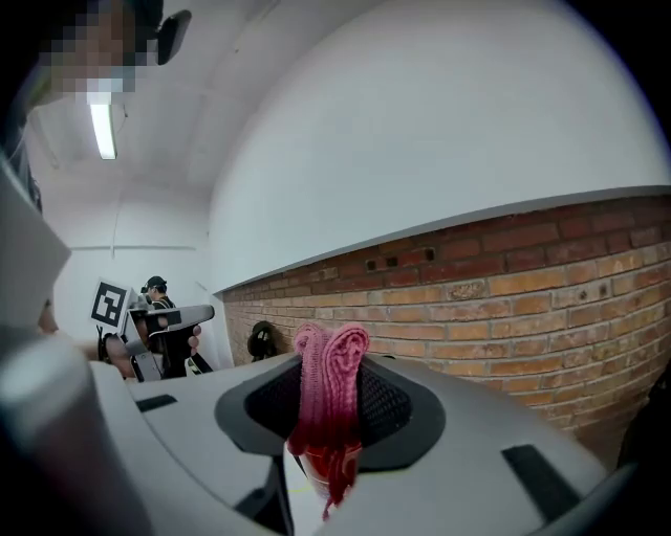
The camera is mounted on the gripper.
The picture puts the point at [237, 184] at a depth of 43 inches.
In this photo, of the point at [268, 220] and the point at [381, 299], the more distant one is the point at [268, 220].
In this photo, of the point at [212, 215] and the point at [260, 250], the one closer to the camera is the point at [260, 250].
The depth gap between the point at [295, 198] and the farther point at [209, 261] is 57 inches.
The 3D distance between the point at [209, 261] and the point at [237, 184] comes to 60 inches.
